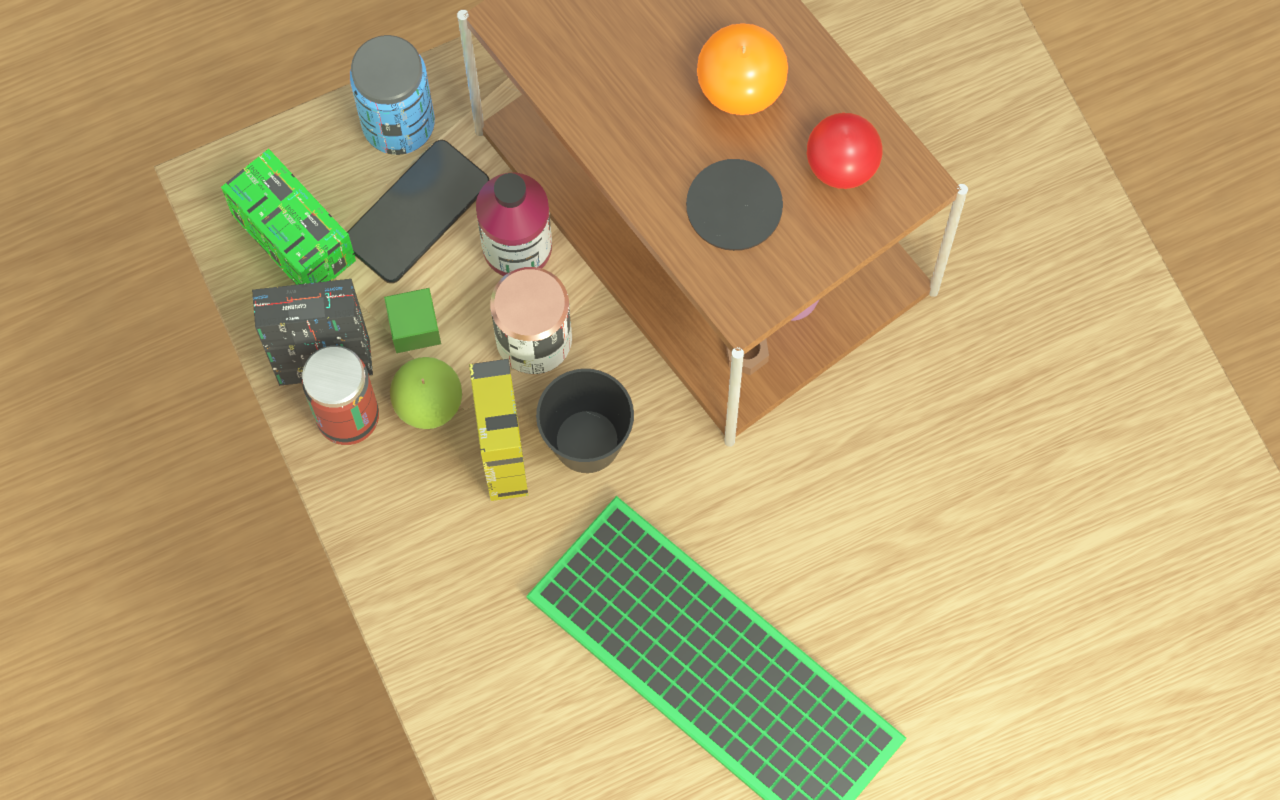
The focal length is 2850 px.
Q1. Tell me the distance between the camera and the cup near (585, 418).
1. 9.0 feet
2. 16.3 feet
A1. 1. 9.0 feet

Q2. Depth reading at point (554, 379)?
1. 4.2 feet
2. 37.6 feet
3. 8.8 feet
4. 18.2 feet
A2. 3. 8.8 feet

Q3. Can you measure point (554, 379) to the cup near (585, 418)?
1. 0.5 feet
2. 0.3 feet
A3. 2. 0.3 feet

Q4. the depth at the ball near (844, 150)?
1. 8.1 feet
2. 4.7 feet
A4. 1. 8.1 feet

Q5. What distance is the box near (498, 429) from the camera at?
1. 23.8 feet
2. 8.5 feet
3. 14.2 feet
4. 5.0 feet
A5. 2. 8.5 feet

